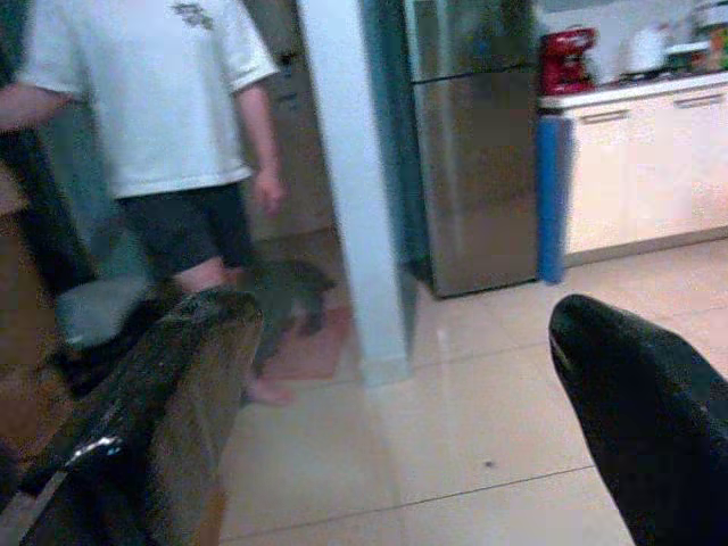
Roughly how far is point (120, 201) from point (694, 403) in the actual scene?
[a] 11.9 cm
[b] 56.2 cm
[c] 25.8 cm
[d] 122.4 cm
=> [d] 122.4 cm
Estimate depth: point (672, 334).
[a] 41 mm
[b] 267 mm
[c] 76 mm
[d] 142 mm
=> [c] 76 mm
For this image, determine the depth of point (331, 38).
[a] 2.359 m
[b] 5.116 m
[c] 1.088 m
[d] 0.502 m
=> [c] 1.088 m
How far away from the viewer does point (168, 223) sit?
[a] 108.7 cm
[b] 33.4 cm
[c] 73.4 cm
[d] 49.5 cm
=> [a] 108.7 cm
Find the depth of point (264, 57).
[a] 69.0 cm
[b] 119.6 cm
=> [b] 119.6 cm
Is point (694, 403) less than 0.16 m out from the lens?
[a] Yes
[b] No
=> [a] Yes
